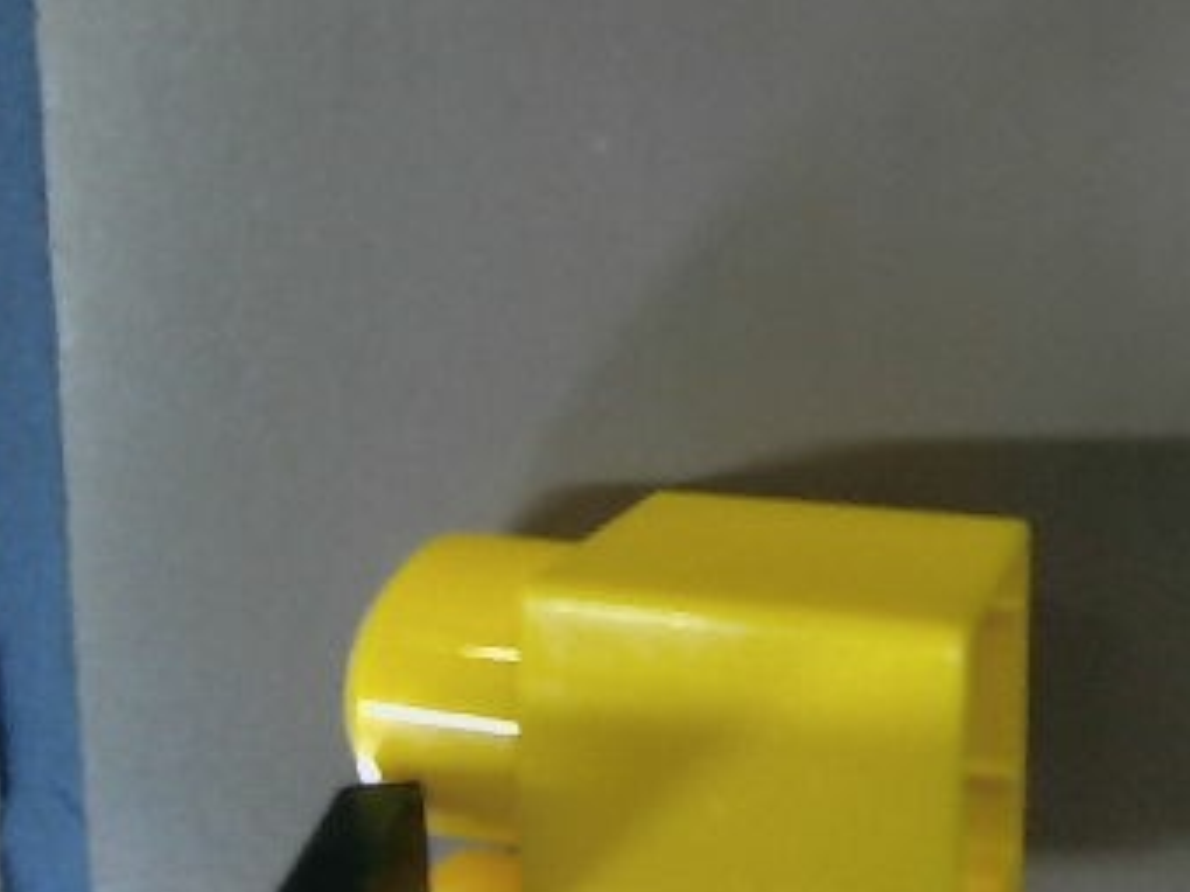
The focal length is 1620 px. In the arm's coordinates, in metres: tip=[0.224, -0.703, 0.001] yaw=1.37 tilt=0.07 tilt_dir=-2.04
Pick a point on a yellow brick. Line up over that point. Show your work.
Yellow brick: pixel (733, 785)
Going straight down, the gripper lands at: (936, 808)
Gap right in the picture ≈ -0.016 m
Gap up in the picture ≈ 0.015 m
Picture right, in the arm's axes = (cos(yaw), sin(yaw)) = (cos(1.37), sin(1.37)) = (0.199, 0.980)
Picture up, in the arm's axes = (-sin(yaw), cos(yaw)) = (-0.980, 0.199)
Move = gap right * picture right + gap up * picture up = -0.016 * (0.199, 0.980) + 0.015 * (-0.980, 0.199) = (-0.018, -0.013) m
New position = tip + move = (0.224, -0.703) + (-0.018, -0.013) = (0.206, -0.716) m
Distance to move = sqrt((-0.018)^2 + (-0.013)^2) = 0.022 m
Already lined up (within 0.02 m)? 0.022 >= 0.02, so no
